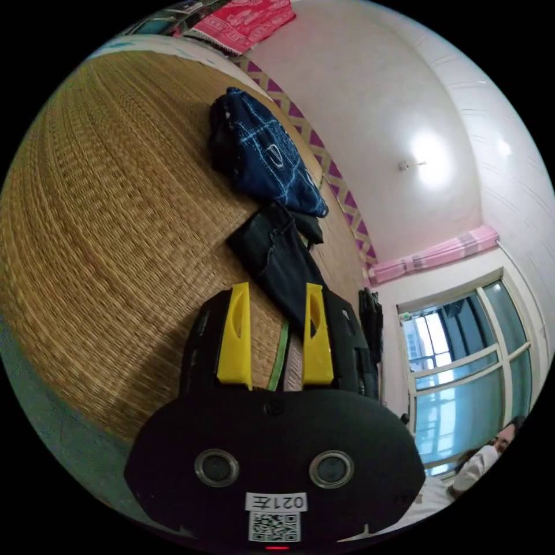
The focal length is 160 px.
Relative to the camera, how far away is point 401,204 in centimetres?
152.5

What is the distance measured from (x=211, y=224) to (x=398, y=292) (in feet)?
7.361

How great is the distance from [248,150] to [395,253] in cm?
248.8

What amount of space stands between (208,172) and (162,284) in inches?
6.70

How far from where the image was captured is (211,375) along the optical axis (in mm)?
60

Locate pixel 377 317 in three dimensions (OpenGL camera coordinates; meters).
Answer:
(0.501, -0.183, -0.744)

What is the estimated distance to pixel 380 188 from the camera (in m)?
1.488

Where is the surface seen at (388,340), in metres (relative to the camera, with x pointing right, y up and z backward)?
(1.168, -0.625, -1.460)

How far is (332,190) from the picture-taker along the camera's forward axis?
162.5 cm

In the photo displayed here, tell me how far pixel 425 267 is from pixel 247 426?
250.4cm

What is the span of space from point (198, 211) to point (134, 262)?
9.3 centimetres

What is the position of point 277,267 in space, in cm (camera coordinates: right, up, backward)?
(-0.4, 2.2, -24.1)

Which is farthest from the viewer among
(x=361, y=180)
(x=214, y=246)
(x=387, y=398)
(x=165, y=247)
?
(x=361, y=180)

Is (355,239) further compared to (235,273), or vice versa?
(355,239)

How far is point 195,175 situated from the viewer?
0.165m

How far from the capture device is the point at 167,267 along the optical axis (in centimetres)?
12.0

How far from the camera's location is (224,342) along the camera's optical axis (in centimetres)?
7.5

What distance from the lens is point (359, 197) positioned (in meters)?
1.651

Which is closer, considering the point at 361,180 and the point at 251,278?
the point at 251,278

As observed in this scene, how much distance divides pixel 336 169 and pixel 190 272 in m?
1.968

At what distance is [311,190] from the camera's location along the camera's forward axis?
0.344 m

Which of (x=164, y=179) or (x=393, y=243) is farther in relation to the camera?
(x=393, y=243)

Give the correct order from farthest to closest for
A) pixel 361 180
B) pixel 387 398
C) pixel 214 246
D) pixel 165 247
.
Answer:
pixel 361 180 > pixel 387 398 > pixel 214 246 > pixel 165 247
